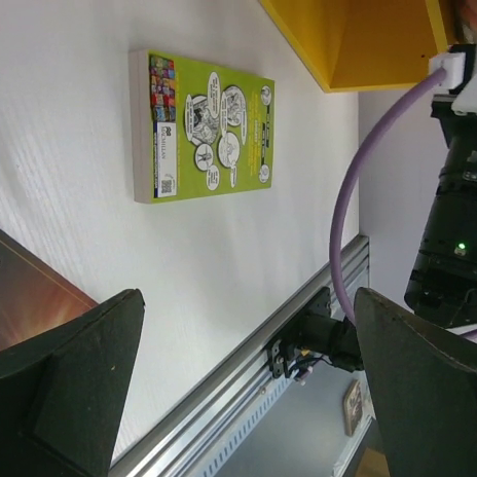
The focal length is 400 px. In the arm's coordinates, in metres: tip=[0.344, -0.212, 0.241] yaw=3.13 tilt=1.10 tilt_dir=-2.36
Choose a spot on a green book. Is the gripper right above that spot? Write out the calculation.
Green book: pixel (202, 115)
Spot straight below the gripper: (1, 243)
Gap right in the image ~ 0.188 m
Gap up in the image ~ 0.101 m
Image right, in the arm's axes = (cos(yaw), sin(yaw)) = (cos(3.13), sin(3.13)) = (-1.000, 0.012)
Image up, in the arm's axes = (-sin(yaw), cos(yaw)) = (-0.012, -1.000)
Move = gap right * image right + gap up * image up = 0.188 * (-1.000, 0.012) + 0.101 * (-0.012, -1.000) = (-0.189, -0.099) m
Target = tip + move = (0.344, -0.212) + (-0.189, -0.099) = (0.155, -0.311) m
Distance to move = sqrt((-0.189)**2 + (-0.099)**2) = 0.213 m
Lined up (within 0.02 m)? 0.213 >= 0.02, so no
